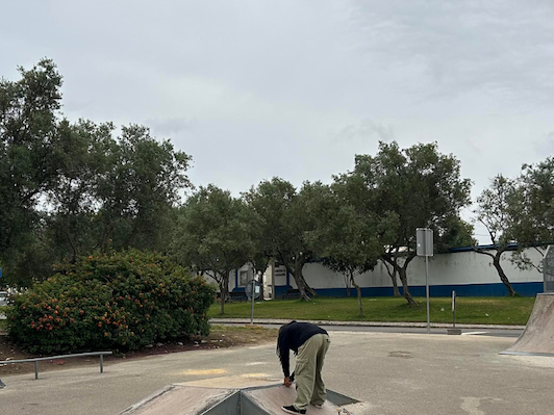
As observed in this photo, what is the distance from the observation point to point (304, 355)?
927cm

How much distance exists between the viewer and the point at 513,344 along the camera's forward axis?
18.8m

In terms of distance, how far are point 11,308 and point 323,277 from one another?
45.8m

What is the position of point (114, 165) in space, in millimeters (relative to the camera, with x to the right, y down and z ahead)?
(-5543, -1405, 27663)

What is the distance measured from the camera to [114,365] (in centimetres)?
1645

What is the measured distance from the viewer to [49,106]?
25.6m

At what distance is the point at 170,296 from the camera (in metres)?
20.0

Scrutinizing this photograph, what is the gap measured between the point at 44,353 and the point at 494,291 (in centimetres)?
3726

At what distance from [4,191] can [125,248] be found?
5.63 metres

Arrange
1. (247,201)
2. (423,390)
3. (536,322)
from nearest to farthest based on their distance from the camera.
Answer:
(423,390), (536,322), (247,201)

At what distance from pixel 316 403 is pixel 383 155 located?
28.0 metres

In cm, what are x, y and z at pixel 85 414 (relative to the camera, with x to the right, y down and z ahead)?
(-246, 266, 1027)

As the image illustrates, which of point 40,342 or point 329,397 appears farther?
point 40,342

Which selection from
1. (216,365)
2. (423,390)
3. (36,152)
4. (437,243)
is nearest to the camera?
(423,390)

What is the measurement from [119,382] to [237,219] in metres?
36.3

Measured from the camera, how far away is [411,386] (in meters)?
12.3

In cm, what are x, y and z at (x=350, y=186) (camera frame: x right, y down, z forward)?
(329, -91, 3737)

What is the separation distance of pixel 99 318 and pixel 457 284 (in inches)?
1478

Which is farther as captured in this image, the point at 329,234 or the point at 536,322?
the point at 329,234

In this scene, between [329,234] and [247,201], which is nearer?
[329,234]

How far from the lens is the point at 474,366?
14.8m

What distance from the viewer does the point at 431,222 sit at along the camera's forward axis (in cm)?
3786

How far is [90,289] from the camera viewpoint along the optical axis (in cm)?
1872
